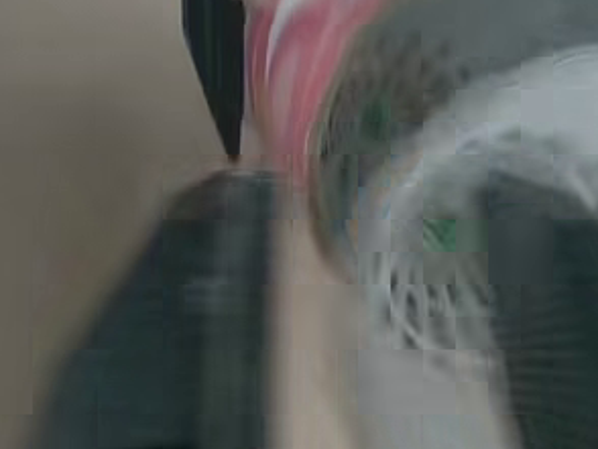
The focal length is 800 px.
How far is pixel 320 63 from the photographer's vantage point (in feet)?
0.402

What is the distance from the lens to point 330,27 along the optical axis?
4.91 inches

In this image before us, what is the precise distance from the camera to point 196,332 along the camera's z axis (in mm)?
64

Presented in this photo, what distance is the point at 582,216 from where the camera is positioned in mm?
85
